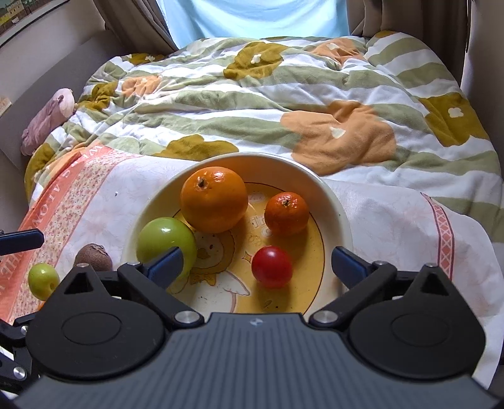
Prompt: I need the floral cloth located at 104,201 at the small mandarin. Do I move it left or right in the picture?
Response: right

Prompt: To bring the red fruit located at 272,266 to the floral cloth located at 104,201, should the robot move it toward the left or the right side of the image?
Response: left

Prompt: in the photo, does the red fruit located at 272,266 have to go down or up to get to the floral cloth located at 104,201?
Response: up

Prompt: Across the image, toward the green apple, which way does the red fruit located at 272,266 need to go? Left or right?
Response: left

Prompt: which way does the small mandarin need to move to get to the kiwi? left or right?
Response: left

